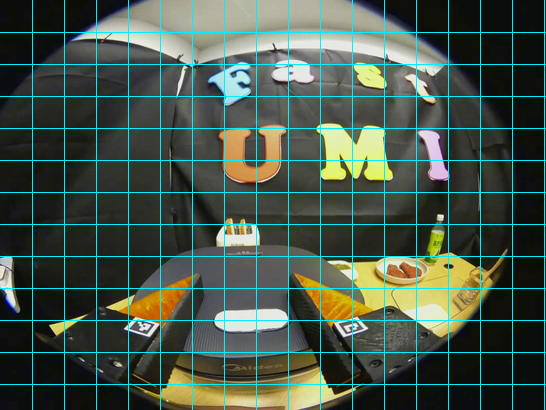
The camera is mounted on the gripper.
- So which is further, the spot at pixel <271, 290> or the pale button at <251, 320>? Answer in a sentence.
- That would be the spot at pixel <271, 290>.
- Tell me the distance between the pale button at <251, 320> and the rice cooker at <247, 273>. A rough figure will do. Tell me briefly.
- 0.08 m
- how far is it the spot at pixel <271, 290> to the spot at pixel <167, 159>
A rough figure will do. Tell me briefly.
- Approximately 0.87 m.
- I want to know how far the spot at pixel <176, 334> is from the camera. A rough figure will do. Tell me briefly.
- 0.07 m.
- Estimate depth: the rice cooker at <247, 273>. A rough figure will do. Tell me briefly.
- About 0.19 m.
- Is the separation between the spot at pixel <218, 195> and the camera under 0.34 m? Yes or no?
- no
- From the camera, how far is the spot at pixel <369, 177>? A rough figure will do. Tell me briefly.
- Estimated at 0.73 m.
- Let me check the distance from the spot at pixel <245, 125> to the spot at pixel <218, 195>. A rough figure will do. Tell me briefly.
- Around 0.40 m.
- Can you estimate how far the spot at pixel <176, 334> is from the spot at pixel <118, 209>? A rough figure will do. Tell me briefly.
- 0.76 m or so.
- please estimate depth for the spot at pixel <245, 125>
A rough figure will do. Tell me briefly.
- Around 0.79 m.
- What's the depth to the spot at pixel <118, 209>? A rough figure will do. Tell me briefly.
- Roughly 0.55 m from the viewpoint.
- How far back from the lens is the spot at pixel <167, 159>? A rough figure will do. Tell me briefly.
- Roughly 0.76 m from the viewpoint.
